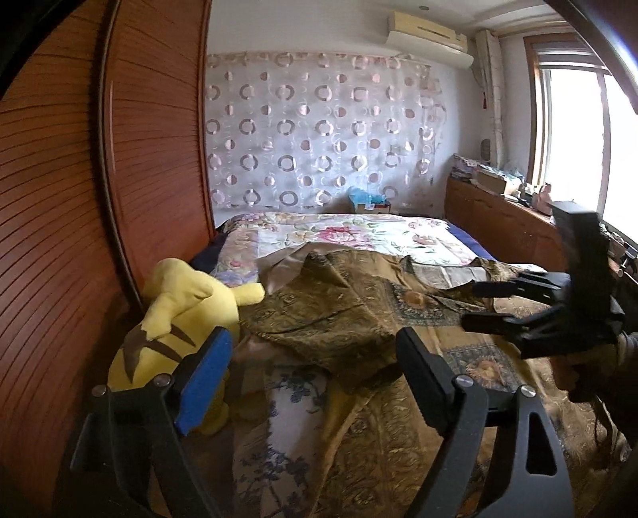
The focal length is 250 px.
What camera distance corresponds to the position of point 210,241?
1138 millimetres

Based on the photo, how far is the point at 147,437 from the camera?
43 mm

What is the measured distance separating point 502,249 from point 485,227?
257 mm

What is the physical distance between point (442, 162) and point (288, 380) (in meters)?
2.327

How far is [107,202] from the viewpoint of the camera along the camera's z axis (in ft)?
1.333

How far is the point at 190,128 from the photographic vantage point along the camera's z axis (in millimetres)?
822

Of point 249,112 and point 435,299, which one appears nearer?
point 435,299

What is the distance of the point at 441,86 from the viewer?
5.006ft

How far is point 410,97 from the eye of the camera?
1.590 metres

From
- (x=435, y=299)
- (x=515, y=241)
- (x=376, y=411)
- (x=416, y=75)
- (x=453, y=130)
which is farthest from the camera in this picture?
(x=453, y=130)

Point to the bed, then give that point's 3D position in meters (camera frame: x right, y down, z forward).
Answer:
[359,231], at (0.243, -0.190, 1.257)

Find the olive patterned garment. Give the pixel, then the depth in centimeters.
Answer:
(331, 319), 26.5 centimeters

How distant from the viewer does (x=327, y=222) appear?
1.361 meters

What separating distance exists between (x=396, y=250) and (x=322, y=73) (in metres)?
1.531

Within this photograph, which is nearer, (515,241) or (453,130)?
(515,241)

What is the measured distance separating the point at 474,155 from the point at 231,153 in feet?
7.409

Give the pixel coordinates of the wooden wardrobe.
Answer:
[60, 199]

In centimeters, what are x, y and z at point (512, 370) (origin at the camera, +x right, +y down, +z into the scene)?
(24.2, 12.3, 20.5)

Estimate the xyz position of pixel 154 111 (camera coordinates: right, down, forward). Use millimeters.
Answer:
(-490, -487, 534)

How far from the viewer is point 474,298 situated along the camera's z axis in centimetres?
32.5

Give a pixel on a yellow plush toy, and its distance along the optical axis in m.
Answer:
(188,315), 0.418 m
